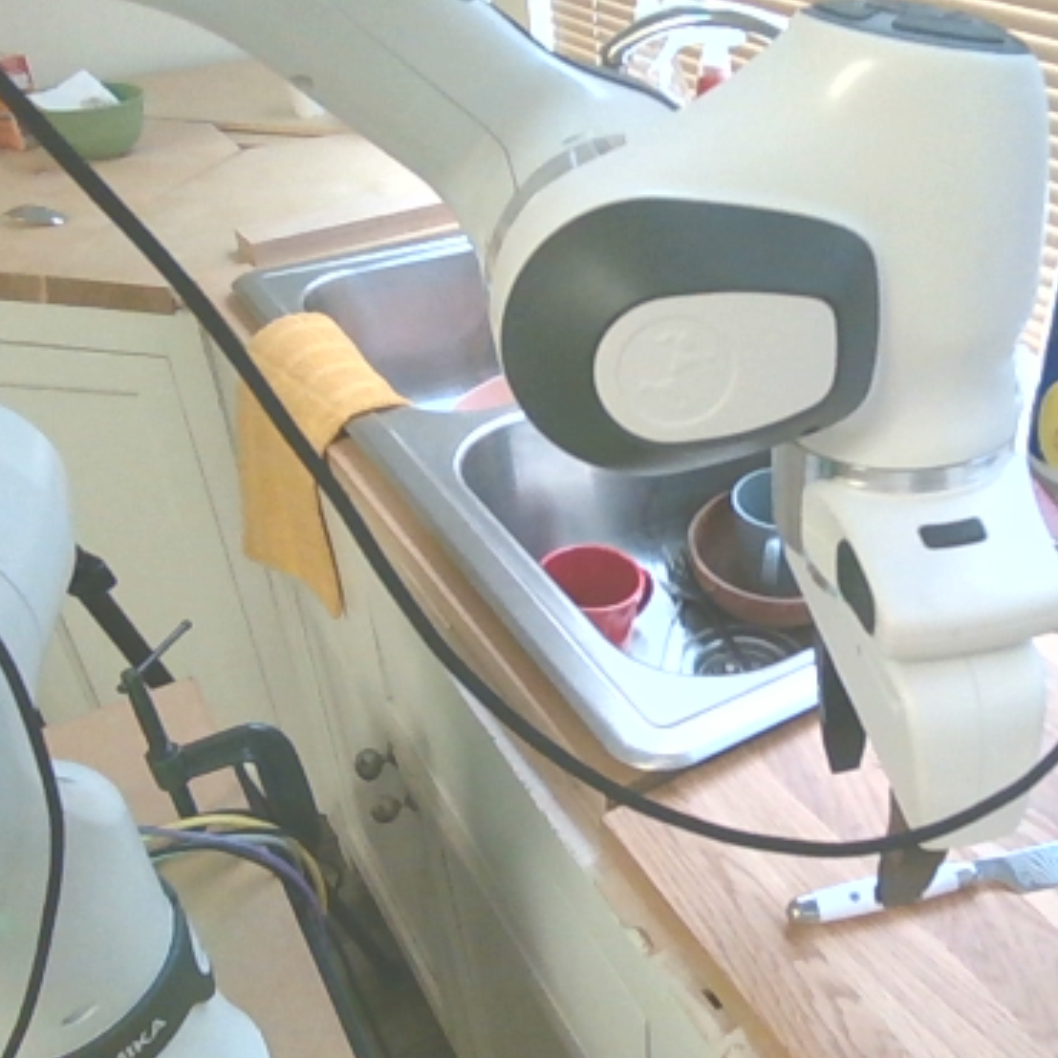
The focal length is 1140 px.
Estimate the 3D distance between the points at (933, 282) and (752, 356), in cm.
6.1
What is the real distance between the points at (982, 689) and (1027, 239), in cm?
13.9
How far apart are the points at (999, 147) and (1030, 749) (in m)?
0.187
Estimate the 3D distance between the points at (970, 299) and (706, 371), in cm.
8.5
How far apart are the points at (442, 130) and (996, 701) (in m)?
0.266
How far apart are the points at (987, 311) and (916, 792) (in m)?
0.156
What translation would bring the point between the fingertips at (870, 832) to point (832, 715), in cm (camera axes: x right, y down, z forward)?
-1.6, -5.3, 1.0
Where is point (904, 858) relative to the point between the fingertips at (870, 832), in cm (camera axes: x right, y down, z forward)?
0.2, -0.7, -7.1
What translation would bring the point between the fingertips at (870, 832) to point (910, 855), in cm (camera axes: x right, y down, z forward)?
0.4, -0.8, -7.2
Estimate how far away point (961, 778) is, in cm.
37.2
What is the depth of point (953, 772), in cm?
37.0
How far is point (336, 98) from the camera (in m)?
0.373
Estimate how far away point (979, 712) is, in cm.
36.3
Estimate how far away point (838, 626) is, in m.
0.460
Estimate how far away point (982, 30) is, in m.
0.316
